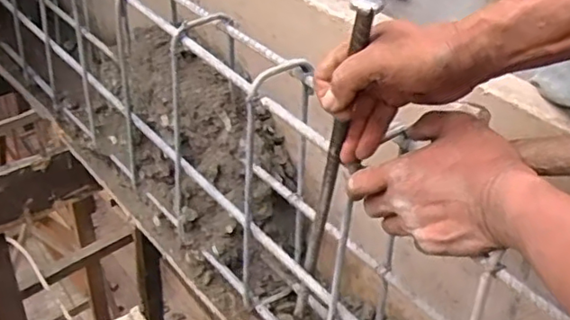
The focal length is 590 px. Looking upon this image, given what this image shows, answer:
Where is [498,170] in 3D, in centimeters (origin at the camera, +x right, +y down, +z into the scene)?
(15.3, 0.7, 43.8)

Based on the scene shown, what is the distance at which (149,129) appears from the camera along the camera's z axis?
83.0 centimetres

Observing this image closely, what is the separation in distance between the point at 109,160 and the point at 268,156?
0.333m

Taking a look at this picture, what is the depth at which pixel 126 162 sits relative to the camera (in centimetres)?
94.3

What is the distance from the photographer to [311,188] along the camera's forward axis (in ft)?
2.629

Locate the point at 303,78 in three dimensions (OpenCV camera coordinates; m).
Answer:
(0.020, -0.089, 0.641)

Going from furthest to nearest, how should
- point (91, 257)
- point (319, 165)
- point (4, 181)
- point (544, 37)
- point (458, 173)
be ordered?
point (91, 257), point (4, 181), point (319, 165), point (458, 173), point (544, 37)

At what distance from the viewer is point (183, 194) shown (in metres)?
0.817

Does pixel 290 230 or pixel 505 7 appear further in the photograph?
pixel 290 230

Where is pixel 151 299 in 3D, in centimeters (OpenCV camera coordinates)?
(-56.5, 59.3, 248.3)

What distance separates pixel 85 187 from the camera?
1.137 m

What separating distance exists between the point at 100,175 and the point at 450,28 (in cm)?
74.3

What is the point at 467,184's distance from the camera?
0.445m

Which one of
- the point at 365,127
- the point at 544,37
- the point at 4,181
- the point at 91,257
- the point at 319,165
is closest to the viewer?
the point at 544,37

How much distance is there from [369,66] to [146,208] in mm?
589

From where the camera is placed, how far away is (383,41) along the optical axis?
41.6 centimetres

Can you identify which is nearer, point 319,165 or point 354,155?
point 354,155

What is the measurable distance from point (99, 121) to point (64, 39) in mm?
300

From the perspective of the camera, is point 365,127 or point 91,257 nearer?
point 365,127

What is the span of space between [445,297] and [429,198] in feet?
0.945

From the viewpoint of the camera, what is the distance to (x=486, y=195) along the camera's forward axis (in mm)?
436

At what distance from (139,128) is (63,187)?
1.119ft

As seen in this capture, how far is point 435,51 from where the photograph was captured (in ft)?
1.357
